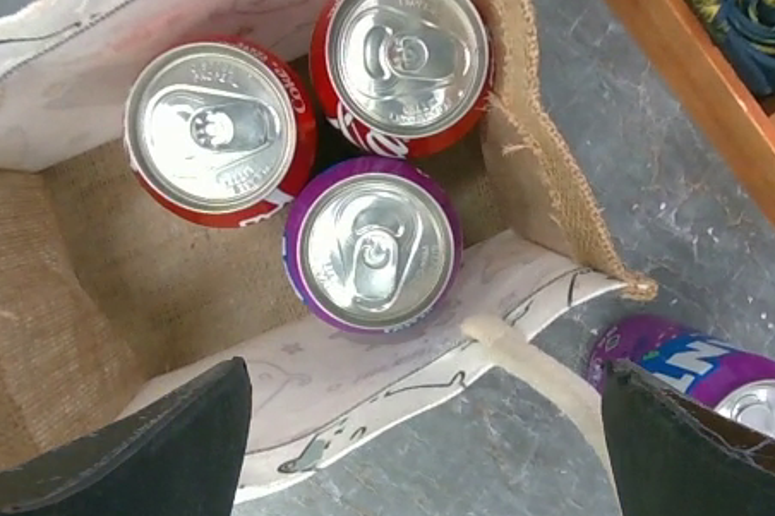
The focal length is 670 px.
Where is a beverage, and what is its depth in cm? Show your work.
Pixel: (220, 132)
Opposite edges: (126, 133), (316, 133)
Size in the image = 316 - 126 = 190 px
Physical size ≈ 6.1 cm
Distance from the camera = focal length * physical size / size in the image = 670 * 6.1 / 190 = 21.5 cm
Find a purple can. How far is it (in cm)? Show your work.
Pixel: (372, 237)
Opposite edges: (309, 308), (434, 183)
Size in the image = sqrt((434 - 309)^2 + (308 - 183)^2) = 177 px
Physical size ≈ 6.1 cm
Distance from the camera = focal length * physical size / size in the image = 670 * 6.1 / 177 = 23.1 cm
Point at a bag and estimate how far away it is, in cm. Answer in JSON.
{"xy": [64, 304], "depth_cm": 25.3}
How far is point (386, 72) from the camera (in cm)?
22.0
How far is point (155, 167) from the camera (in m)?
0.22
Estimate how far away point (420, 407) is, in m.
0.20
